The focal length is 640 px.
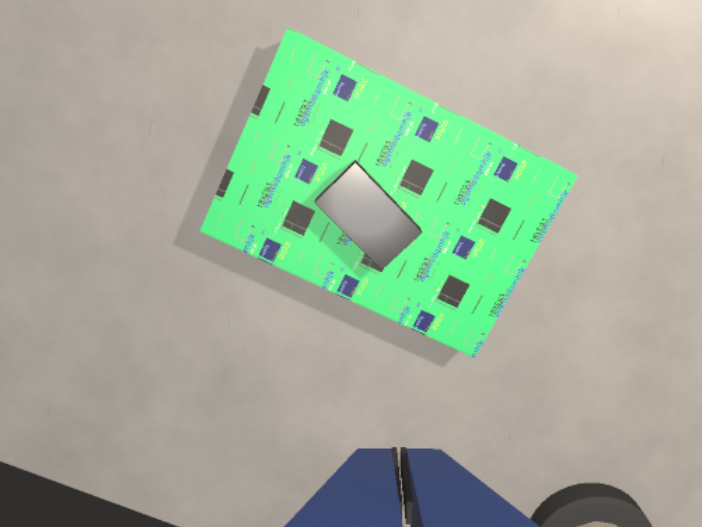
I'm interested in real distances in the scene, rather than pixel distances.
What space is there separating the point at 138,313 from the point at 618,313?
0.324 metres

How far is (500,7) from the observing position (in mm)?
382

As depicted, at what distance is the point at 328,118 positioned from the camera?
372 mm

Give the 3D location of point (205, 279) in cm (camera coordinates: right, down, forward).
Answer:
(-9.6, 1.1, 42.4)

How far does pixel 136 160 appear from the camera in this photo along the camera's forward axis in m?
0.405

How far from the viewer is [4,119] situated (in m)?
0.400

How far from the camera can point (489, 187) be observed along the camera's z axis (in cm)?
38.1

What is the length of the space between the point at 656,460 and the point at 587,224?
18.5cm

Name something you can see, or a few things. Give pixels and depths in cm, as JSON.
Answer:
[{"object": "book", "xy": [416, 163], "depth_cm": 37.8}, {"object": "block", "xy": [367, 215], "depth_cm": 36.8}]

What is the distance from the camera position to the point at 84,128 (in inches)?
15.78

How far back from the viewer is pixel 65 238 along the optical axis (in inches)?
16.46

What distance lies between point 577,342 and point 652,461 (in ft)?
0.363

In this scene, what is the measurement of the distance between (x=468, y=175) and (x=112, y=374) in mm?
274

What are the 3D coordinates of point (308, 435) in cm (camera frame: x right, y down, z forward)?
(-3.0, 12.2, 45.2)

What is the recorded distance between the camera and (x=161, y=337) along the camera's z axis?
43.4 cm
